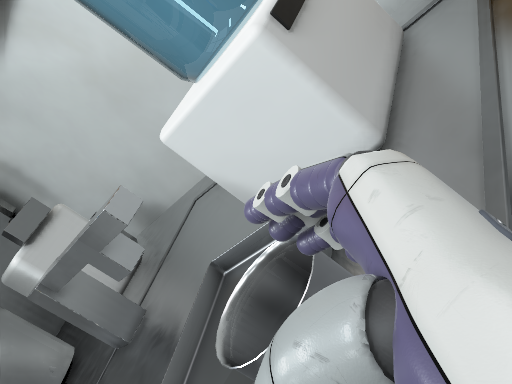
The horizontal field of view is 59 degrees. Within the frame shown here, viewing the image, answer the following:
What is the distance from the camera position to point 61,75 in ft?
4.661

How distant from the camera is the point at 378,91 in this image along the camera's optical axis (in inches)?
23.28

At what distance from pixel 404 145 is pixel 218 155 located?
26.1cm

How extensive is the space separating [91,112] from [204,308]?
3.462 feet

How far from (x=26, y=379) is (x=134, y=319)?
402 mm

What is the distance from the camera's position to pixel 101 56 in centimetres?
131.4

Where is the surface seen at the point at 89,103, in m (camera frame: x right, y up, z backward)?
(-0.547, 0.291, -1.475)

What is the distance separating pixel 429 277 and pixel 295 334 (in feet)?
0.111

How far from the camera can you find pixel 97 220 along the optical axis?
2.092ft

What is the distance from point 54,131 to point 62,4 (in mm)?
549

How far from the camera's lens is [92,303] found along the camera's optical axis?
92.5 cm

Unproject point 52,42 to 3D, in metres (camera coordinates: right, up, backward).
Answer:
(-0.604, 0.444, -1.333)

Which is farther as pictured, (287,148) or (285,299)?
(287,148)

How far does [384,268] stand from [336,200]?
3.4cm

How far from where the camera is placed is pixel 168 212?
1.534m

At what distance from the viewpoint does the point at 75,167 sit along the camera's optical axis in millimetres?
1765

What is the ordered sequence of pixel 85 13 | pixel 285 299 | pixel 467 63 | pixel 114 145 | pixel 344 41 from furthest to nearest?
pixel 114 145 → pixel 85 13 → pixel 344 41 → pixel 467 63 → pixel 285 299

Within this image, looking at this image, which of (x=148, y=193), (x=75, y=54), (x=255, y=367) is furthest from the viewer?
(x=148, y=193)

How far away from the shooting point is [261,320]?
36.1 cm

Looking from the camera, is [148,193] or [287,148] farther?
[148,193]

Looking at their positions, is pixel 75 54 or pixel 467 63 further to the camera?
pixel 75 54

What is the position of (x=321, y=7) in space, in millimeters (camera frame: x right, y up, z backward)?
(87, 245, -595)

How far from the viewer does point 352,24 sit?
0.628 m
